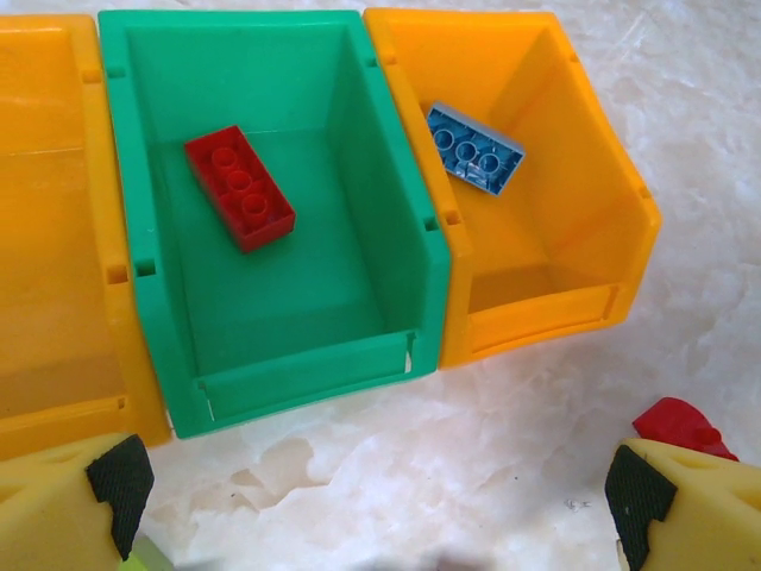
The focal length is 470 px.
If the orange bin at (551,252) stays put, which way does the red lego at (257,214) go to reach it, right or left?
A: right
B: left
A
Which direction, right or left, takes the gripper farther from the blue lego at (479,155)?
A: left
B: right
A
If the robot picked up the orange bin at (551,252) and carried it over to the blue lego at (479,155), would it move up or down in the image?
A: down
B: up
B
